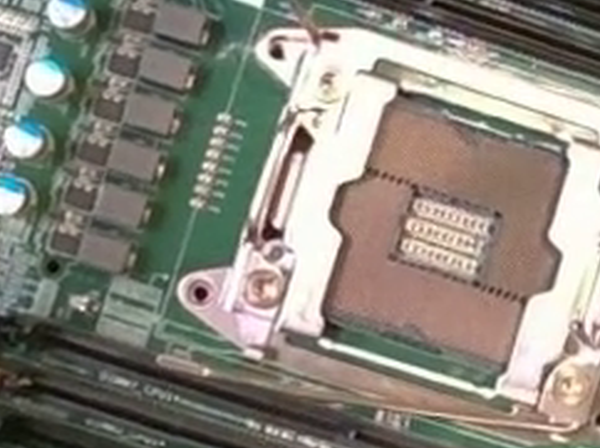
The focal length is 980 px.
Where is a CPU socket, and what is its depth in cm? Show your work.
Location: (450, 224)
Opposite edges: (387, 406), (493, 66)
Apparent size = √((493 − 387)² + (406 − 66)²) = 356 px
Physical size ≈ 7.9 cm
Distance from the camera = focal length × physical size / apparent size = 980 × 7.9 / 356 = 21.7 cm
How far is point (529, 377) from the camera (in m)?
0.211
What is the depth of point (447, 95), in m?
0.213
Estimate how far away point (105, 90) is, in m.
0.214
